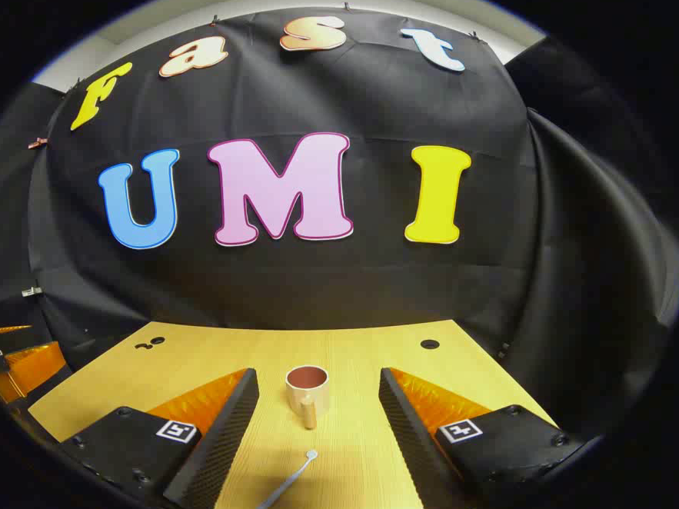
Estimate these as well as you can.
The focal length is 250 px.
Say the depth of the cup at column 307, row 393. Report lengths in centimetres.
Roughly 34 centimetres.
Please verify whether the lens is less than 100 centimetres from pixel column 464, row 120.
yep
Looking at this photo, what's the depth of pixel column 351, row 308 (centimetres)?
Somewhere near 72 centimetres.
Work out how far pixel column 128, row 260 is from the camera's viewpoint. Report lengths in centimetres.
Somewhere near 60 centimetres.
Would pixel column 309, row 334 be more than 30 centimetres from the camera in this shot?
yep
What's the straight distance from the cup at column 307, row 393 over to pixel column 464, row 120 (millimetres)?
They're about 824 millimetres apart.
